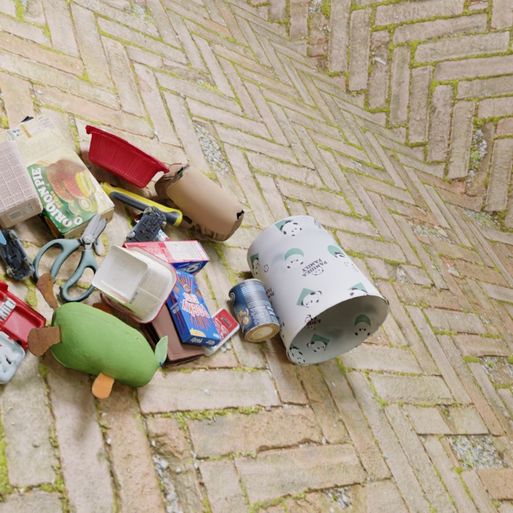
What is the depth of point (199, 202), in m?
1.365
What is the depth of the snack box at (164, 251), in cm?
127.8
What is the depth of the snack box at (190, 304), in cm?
121.8
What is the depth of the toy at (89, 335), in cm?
101.9
